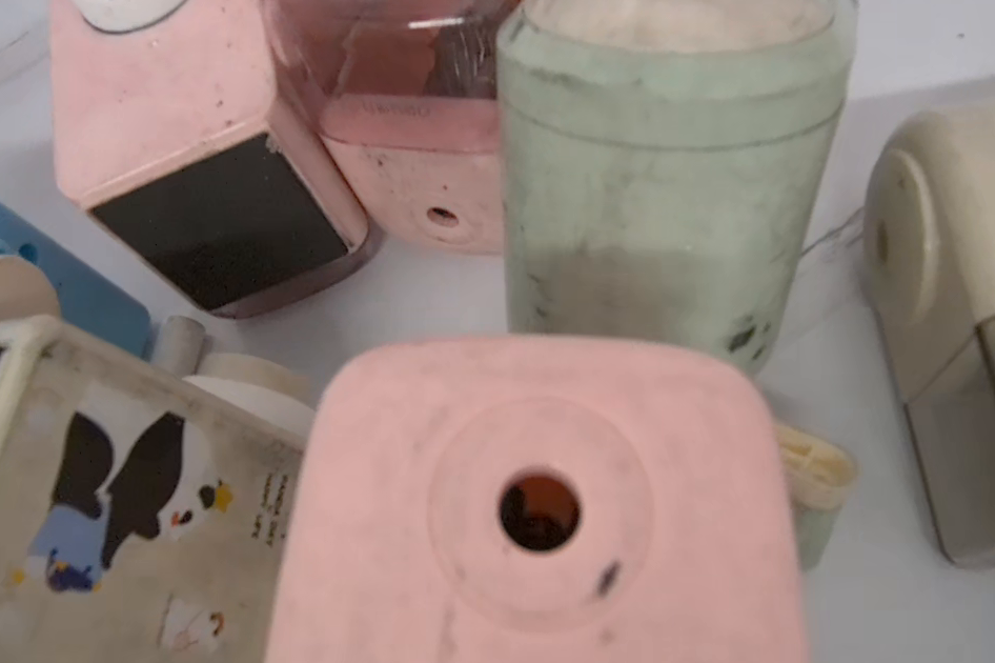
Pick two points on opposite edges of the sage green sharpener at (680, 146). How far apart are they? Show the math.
Real span ≈ 5.1 cm
Edge pixels: (501, 111), (824, 174)
Span in the image = √((824 − 501)² + (174 − 111)²) = 329 px
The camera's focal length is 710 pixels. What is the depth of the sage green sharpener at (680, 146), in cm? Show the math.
Depth = focal length × real span / span in the image = 710 × 5.1 / 329 = 11.0 cm
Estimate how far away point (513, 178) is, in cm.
12.1
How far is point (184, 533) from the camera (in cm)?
12.7
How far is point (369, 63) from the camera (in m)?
0.14
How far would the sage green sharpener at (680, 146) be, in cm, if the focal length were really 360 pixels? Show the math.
Depth = focal length × real span / span in the image = 360 × 5.1 / 329 = 5.6 cm
